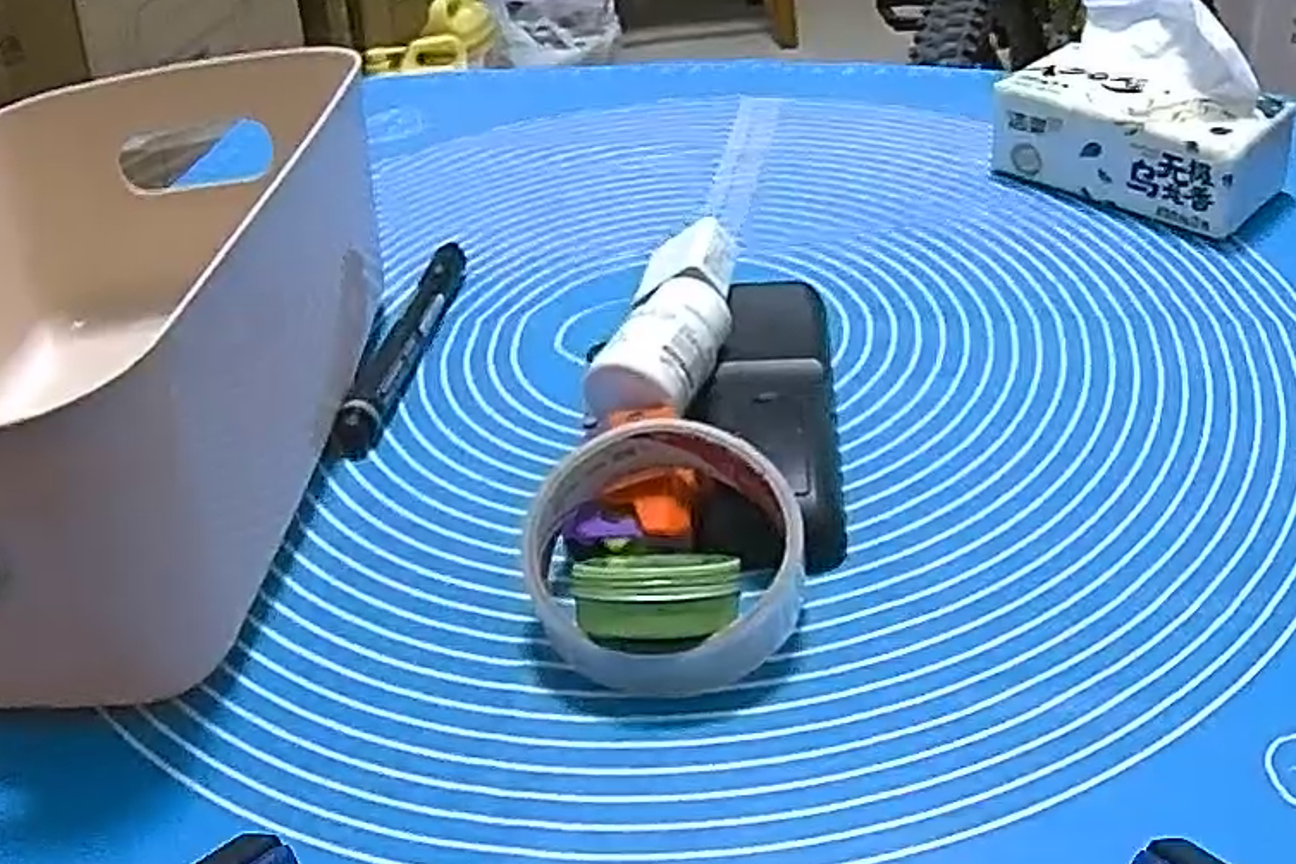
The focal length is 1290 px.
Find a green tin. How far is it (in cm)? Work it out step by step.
Position in the image: (656, 591)
Edge pixels: (570, 600), (740, 600)
Span in pixels = 740 - 570 = 170 px
Real span: about 4.9 cm
Distance from the camera = focal length * real span / span in pixels = 1290 * 4.9 / 170 = 37.2 cm
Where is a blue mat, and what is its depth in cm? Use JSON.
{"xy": [1086, 587], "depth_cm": 39.7}
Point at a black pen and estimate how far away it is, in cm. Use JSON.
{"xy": [398, 346], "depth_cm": 51.2}
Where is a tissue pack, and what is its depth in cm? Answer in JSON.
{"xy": [1147, 148], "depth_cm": 57.1}
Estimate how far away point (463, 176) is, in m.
0.677
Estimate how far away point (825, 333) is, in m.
0.508
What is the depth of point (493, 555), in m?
0.425
